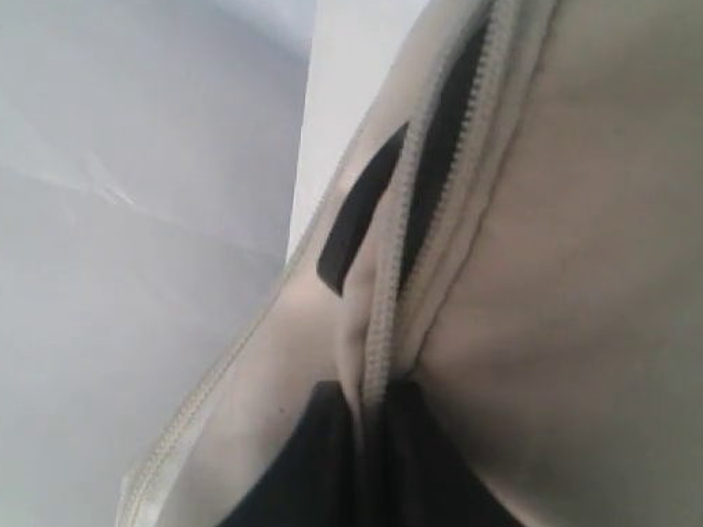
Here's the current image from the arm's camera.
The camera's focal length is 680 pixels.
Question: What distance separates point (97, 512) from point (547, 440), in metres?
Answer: 0.356m

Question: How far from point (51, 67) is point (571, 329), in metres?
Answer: 0.407m

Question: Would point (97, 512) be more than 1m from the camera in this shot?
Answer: no

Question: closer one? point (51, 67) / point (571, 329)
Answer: point (571, 329)

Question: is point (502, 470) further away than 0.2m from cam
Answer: no

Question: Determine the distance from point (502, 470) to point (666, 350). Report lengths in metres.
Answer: 0.035m

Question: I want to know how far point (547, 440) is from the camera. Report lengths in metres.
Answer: 0.119m

